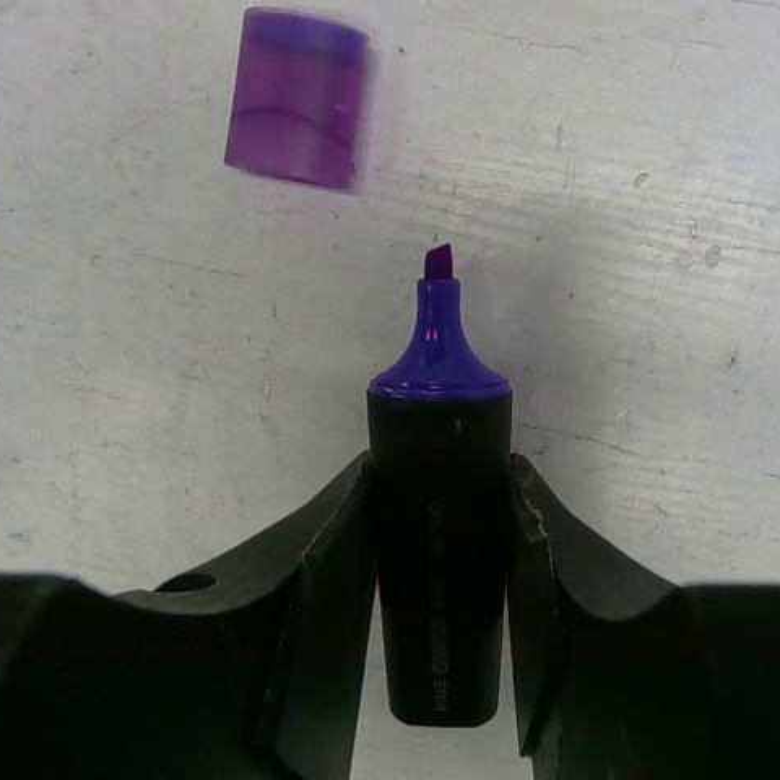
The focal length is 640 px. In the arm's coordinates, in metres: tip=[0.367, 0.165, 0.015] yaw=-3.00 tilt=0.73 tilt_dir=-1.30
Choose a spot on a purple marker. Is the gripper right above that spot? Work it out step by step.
Purple marker: pixel (439, 535)
Spot straight below the gripper: (444, 470)
Error right in the image: about 0.004 m
Error up in the image: about -0.005 m
Image right, in the arm's axes = (cos(yaw), sin(yaw)) = (cos(-3.00), sin(-3.00)) = (-0.990, -0.141)
Image up, in the arm's axes = (-sin(yaw), cos(yaw)) = (0.141, -0.990)
Move = error right * image right + error up * image up = 0.004 * (-0.990, -0.141) + (-0.005) * (0.141, -0.990) = (-0.005, 0.004) m
Goal = tip + move = (0.367, 0.165) + (-0.005, 0.004) = (0.362, 0.169) m
Distance to move = sqrt((-0.005)^2 + 0.004^2) = 0.006 m
Lined up (within 0.02 m)? 0.006 < 0.02, so yes
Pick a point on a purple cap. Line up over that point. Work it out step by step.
Purple cap: pixel (296, 98)
Spot straight below the gripper: (444, 470)
Error right in the image: about -0.027 m
Error up in the image: about 0.079 m
Image right, in the arm's axes = (cos(yaw), sin(yaw)) = (cos(-3.00), sin(-3.00)) = (-0.990, -0.141)
Image up, in the arm's axes = (-sin(yaw), cos(yaw)) = (0.141, -0.990)
Move = error right * image right + error up * image up = -0.027 * (-0.990, -0.141) + 0.079 * (0.141, -0.990) = (0.038, -0.074) m
Goal = tip + move = (0.367, 0.165) + (0.038, -0.074) = (0.405, 0.091) m
Distance to move = sqrt(0.038^2 + (-0.074)^2) = 0.083 m
Lined up to begin with (within 0.02 m)? 0.083 >= 0.02, so no
